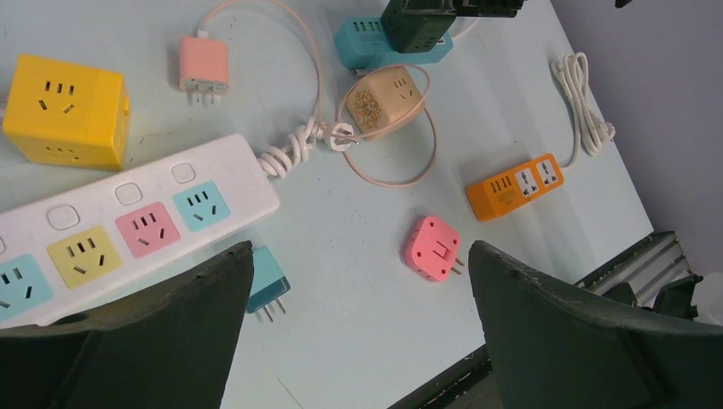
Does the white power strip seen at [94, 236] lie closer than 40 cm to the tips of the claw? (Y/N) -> Y
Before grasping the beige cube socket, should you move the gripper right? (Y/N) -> Y
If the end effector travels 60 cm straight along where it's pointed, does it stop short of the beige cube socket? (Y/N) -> N
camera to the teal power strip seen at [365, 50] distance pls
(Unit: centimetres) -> 41.5
